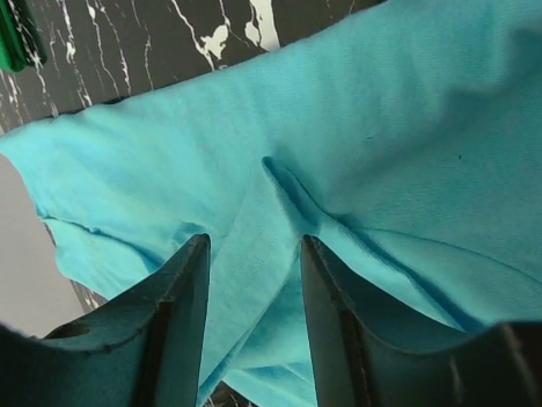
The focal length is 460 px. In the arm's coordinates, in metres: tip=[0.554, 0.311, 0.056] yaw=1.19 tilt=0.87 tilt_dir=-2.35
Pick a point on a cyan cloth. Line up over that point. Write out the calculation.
Cyan cloth: pixel (438, 135)
Where the gripper would land: (304, 214)
Gap right in the image ~ 0.042 m
Gap up in the image ~ 0.046 m
Image right, in the arm's axes = (cos(yaw), sin(yaw)) = (cos(1.19), sin(1.19)) = (0.372, 0.928)
Image up, in the arm's axes = (-sin(yaw), cos(yaw)) = (-0.928, 0.372)
Move = gap right * image right + gap up * image up = 0.042 * (0.372, 0.928) + 0.046 * (-0.928, 0.372) = (-0.027, 0.056) m
Goal = tip + move = (0.554, 0.311) + (-0.027, 0.056) = (0.527, 0.367) m
Distance to move = sqrt((-0.027)**2 + 0.056**2) = 0.062 m
Lined up before moving (within 0.02 m)? 0.062 >= 0.02, so no
